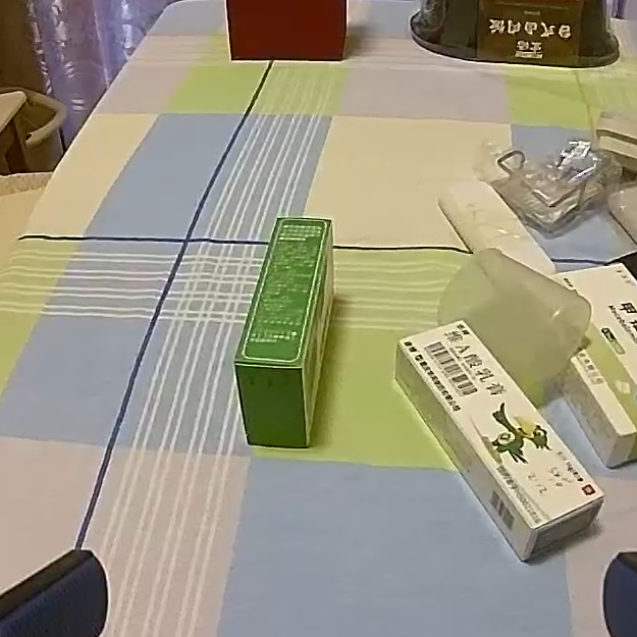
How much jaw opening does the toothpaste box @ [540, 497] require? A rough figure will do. 45 millimetres.
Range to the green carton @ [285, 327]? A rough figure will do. 342 millimetres.
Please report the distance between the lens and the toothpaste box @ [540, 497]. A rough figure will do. 312 millimetres.
